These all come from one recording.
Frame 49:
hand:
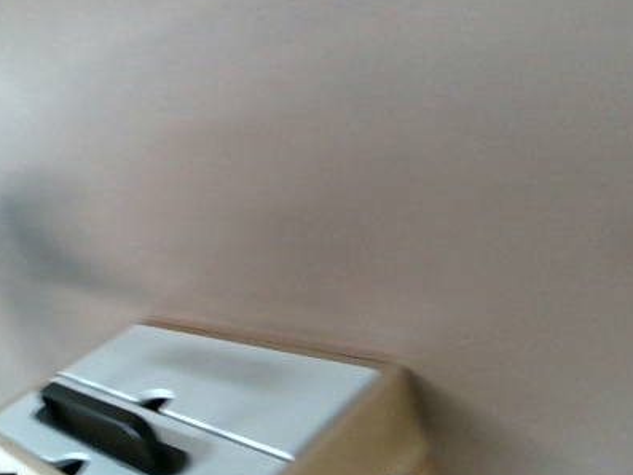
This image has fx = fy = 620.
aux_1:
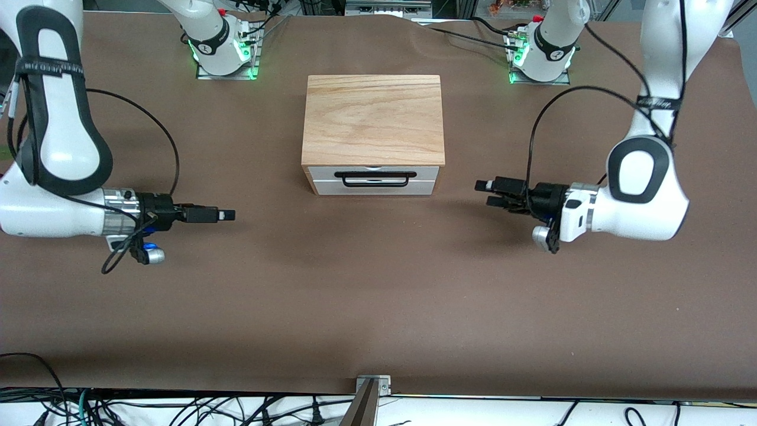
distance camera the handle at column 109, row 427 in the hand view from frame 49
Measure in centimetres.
Approx. 40.5 centimetres
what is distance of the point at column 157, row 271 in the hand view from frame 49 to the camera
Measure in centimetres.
Approx. 60.3 centimetres
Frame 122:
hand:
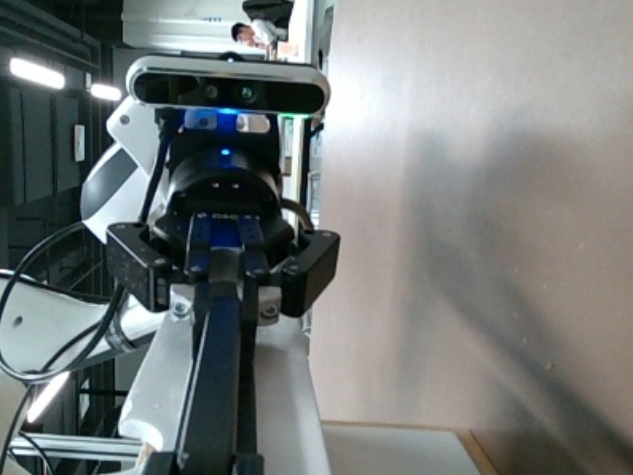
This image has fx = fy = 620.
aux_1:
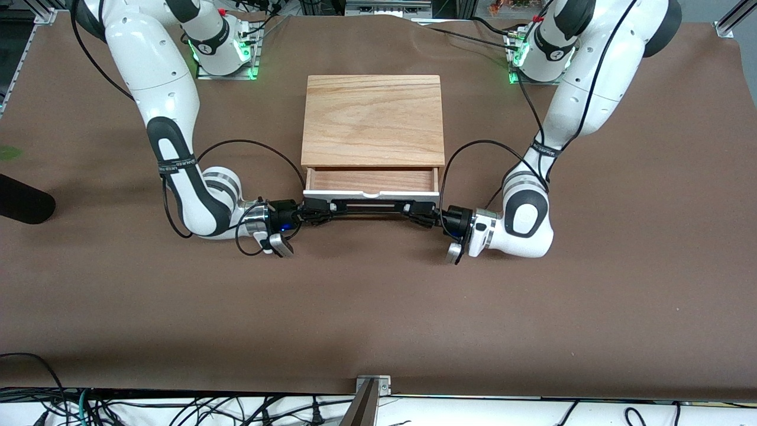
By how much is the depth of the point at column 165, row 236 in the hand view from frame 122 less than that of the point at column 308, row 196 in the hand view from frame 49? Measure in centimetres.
13.1 centimetres
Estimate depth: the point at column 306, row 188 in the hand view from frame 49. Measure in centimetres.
Approx. 42.6 centimetres
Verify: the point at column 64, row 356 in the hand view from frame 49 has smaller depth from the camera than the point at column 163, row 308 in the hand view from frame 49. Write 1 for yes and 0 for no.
0
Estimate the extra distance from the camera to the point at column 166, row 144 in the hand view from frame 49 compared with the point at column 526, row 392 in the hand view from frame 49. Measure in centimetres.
Approx. 12.1 centimetres
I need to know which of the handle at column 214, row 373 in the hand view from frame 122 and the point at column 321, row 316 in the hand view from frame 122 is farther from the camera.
The point at column 321, row 316 in the hand view from frame 122
